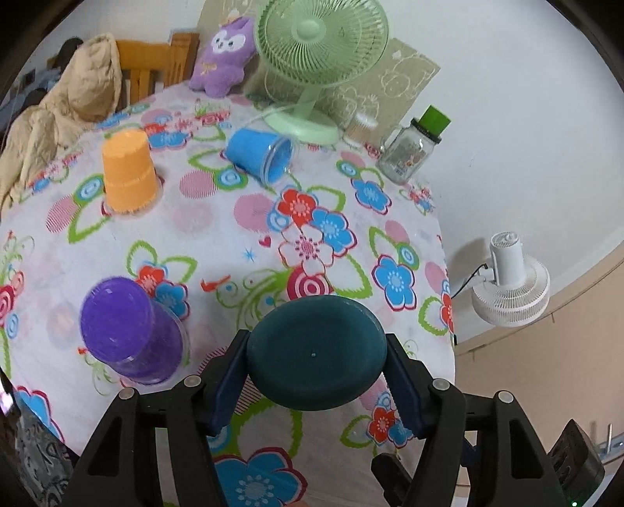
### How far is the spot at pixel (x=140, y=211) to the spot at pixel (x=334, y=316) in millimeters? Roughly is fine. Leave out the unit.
255

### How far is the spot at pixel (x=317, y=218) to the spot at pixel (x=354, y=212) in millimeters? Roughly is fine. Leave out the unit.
74

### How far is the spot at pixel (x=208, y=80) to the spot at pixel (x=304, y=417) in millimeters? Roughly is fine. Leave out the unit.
634

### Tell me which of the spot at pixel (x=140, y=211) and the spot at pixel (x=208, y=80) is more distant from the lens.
spot at pixel (x=208, y=80)

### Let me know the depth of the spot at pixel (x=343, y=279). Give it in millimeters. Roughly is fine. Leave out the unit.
284

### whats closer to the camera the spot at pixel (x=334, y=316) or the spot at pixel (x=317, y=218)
spot at pixel (x=334, y=316)

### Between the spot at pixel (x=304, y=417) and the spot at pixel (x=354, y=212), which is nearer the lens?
spot at pixel (x=304, y=417)

